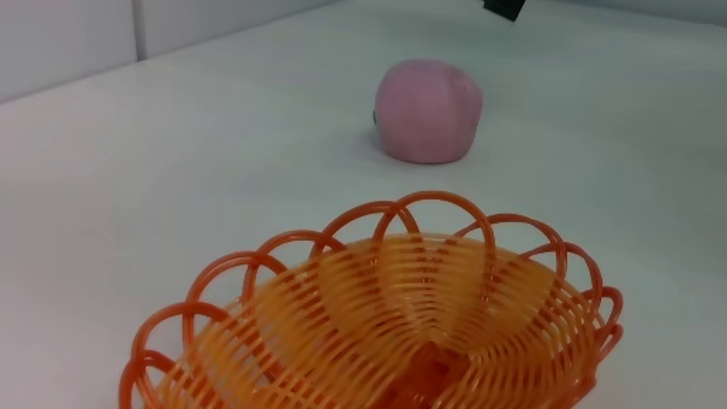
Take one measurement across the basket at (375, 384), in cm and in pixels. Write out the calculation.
Real size ≈ 12.5 cm
Opposite edges: (132, 357), (603, 357)
Apparent size = 603 - 132 = 471 px
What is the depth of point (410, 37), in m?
0.669
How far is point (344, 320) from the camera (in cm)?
29.0
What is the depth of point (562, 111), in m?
0.537
